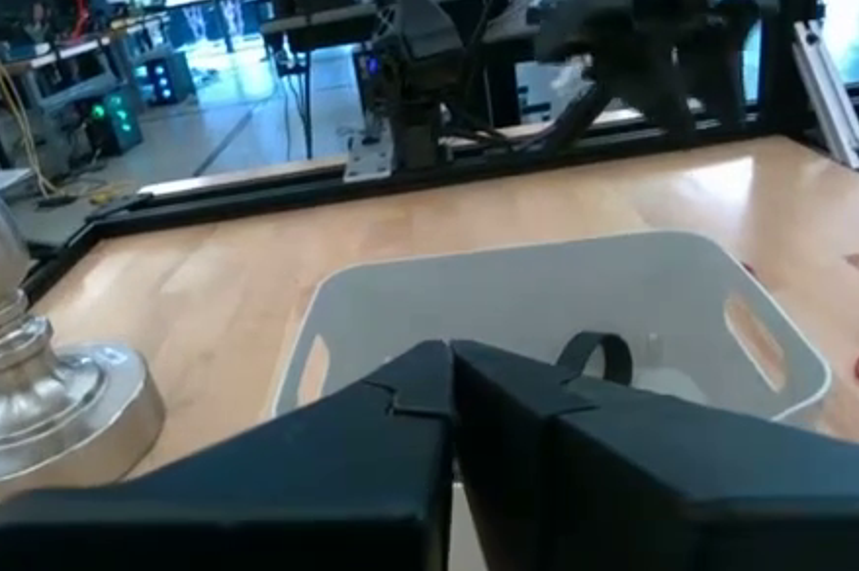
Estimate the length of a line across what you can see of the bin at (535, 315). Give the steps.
True size ≈ 20.7 cm
Edge pixels: (304, 318), (795, 329)
Size in the image = √((795 − 304)² + (329 − 318)²) = 491 px
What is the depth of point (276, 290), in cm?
51.2
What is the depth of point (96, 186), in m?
3.538
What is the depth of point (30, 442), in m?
0.325
